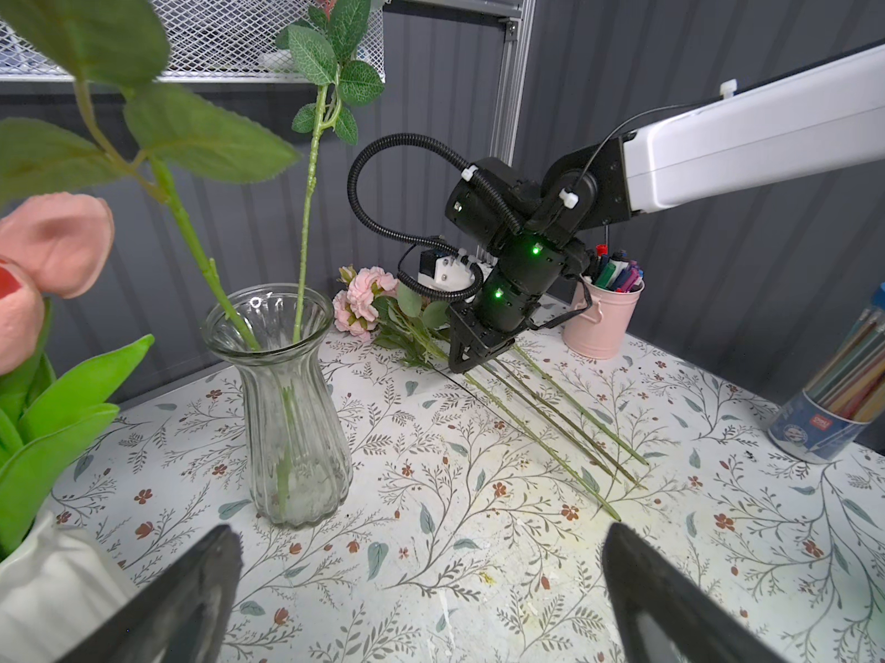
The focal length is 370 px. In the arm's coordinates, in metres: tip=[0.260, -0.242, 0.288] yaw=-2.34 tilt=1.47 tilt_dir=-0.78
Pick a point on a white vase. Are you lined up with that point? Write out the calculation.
White vase: pixel (43, 599)
Going straight down, the gripper lands: below the picture
Gap right in the picture ≈ -0.190 m
Gap up in the picture ≈ 0.038 m
Picture right, in the arm's axes = (cos(yaw), sin(yaw)) = (cos(-2.34), sin(-2.34)) = (-0.696, -0.718)
Picture up, in the arm's axes = (-sin(yaw), cos(yaw)) = (0.718, -0.696)
Move = gap right × picture right + gap up × picture up = -0.190 × (-0.696, -0.718) + 0.038 × (0.718, -0.696) = (0.160, 0.110) m
Goal = tip + move = (0.260, -0.242) + (0.160, 0.110) = (0.420, -0.132) m
Length of the move = √(0.160² + 0.110²) = 0.194 m
Lined up (within 0.02 m)? 0.194 ≥ 0.02, so no
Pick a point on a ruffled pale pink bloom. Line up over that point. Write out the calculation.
Ruffled pale pink bloom: pixel (61, 254)
Going straight down, the gripper lands: below the picture
Gap right in the picture ≈ -0.141 m
Gap up in the picture ≈ 0.087 m
Picture right, in the arm's axes = (cos(yaw), sin(yaw)) = (cos(-2.34), sin(-2.34)) = (-0.696, -0.718)
Picture up, in the arm's axes = (-sin(yaw), cos(yaw)) = (0.718, -0.696)
Move = gap right × picture right + gap up × picture up = -0.141 × (-0.696, -0.718) + 0.087 × (0.718, -0.696) = (0.161, 0.041) m
Goal = tip + move = (0.260, -0.242) + (0.161, 0.041) = (0.421, -0.201) m
Length of the move = √(0.161² + 0.041²) = 0.166 m
Lined up before the move (within 0.02 m)? 0.166 ≥ 0.02, so no
